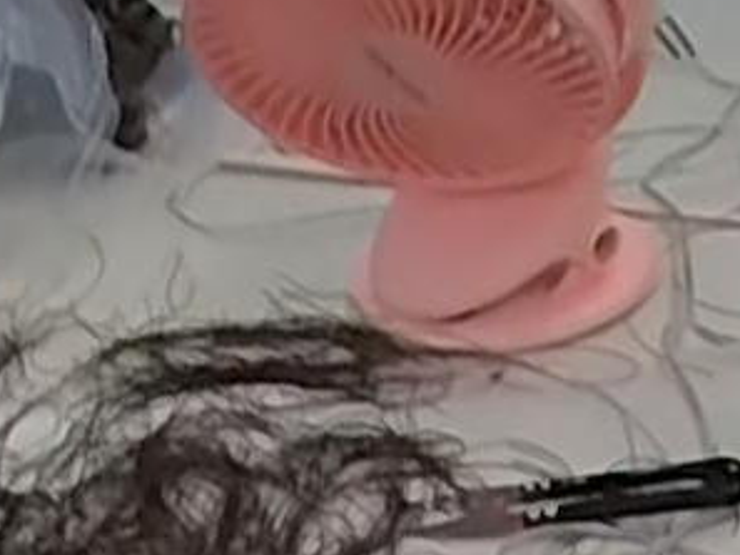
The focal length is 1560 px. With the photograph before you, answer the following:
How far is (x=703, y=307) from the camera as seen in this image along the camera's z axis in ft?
1.782

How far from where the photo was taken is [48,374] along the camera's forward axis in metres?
0.537

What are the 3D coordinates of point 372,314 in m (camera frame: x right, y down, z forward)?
(0.001, 0.013, 0.551)

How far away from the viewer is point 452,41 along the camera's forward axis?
46.6 centimetres

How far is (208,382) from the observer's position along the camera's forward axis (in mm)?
518

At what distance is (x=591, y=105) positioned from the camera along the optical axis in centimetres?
48.2

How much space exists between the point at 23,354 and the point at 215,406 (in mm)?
83

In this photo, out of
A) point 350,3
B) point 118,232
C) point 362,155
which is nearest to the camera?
point 350,3

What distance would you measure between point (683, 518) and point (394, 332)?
0.426 ft

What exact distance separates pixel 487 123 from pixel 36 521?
18.8 centimetres

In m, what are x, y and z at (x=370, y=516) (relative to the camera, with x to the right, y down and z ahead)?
(0.000, 0.073, 0.476)

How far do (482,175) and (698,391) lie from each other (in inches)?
4.03

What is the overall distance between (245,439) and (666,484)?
0.134 metres

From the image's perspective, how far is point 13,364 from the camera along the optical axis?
54.6 cm

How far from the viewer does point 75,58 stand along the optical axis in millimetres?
596

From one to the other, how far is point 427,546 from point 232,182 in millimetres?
228

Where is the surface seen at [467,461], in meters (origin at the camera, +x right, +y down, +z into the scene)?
(0.031, 0.058, 0.492)

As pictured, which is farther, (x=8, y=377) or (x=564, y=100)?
(x=8, y=377)

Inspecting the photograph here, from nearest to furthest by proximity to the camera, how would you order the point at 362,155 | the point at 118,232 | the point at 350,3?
the point at 350,3 → the point at 362,155 → the point at 118,232

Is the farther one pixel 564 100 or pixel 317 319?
pixel 317 319

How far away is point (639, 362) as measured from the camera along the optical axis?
0.520 metres

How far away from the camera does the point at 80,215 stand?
60.8cm

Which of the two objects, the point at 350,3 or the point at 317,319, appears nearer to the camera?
the point at 350,3
